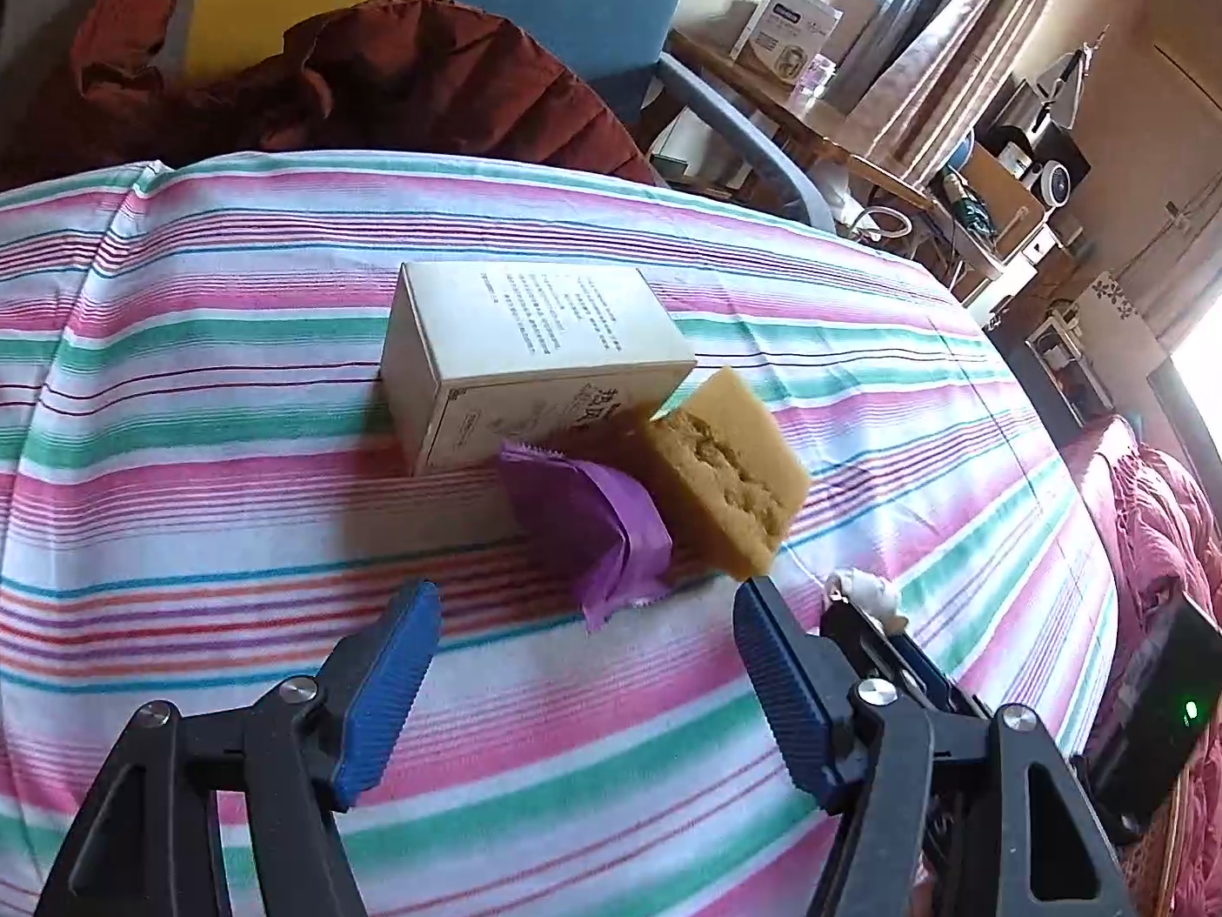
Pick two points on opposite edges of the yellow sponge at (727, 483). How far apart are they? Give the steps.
Real size ≈ 6.6 cm
Edge pixels: (675, 409), (776, 551)
Apparent size = √((776 - 675)² + (551 - 409)²) = 174 px
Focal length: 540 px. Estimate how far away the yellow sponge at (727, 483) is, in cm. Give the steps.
Distance from the camera = focal length · real size / apparent size = 540 · 6.6 / 174 = 20.5 cm
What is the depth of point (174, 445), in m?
0.140
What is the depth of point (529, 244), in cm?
27.1
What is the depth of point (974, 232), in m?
1.326
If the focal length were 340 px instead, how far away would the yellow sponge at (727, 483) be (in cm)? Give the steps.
Distance from the camera = focal length · real size / apparent size = 340 · 6.6 / 174 = 12.9 cm
